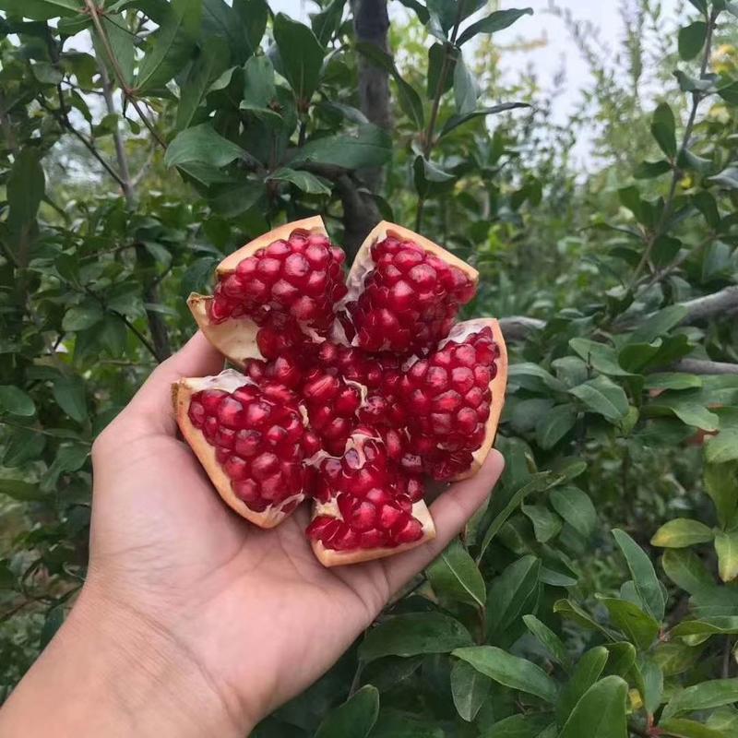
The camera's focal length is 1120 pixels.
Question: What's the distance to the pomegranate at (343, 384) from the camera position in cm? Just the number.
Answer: 38.0

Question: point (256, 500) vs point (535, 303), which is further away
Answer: point (535, 303)

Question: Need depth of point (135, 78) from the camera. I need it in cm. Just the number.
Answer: 35.5

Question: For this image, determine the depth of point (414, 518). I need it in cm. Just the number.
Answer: 35.5

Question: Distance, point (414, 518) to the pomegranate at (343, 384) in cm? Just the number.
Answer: 5.4

